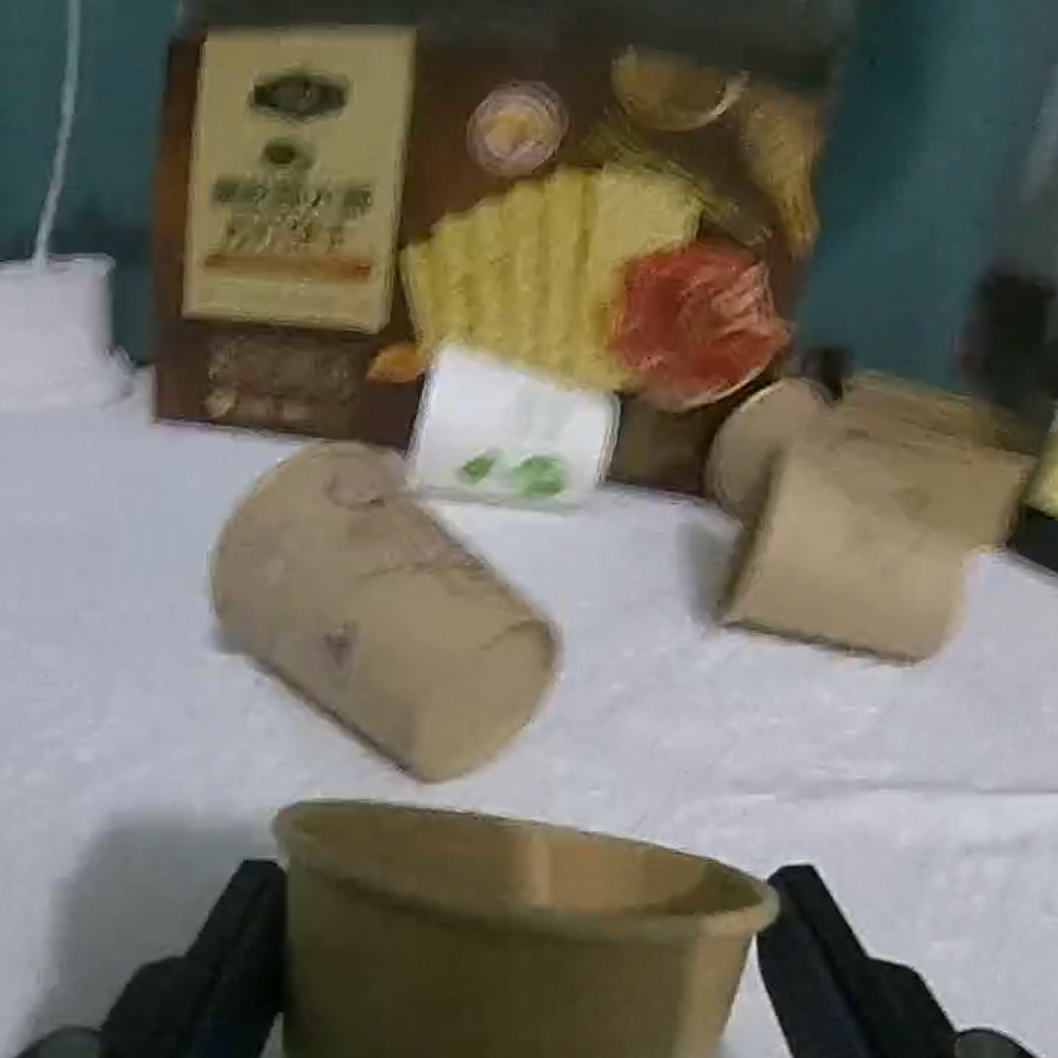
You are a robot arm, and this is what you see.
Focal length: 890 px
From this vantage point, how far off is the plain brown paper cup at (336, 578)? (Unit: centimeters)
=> 22.6 cm
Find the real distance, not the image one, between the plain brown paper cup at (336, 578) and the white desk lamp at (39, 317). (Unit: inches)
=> 14.6 in
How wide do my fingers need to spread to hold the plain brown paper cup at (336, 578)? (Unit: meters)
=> 0.061 m
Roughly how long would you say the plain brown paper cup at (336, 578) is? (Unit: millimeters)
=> 100 mm
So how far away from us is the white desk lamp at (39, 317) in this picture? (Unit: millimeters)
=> 448 mm
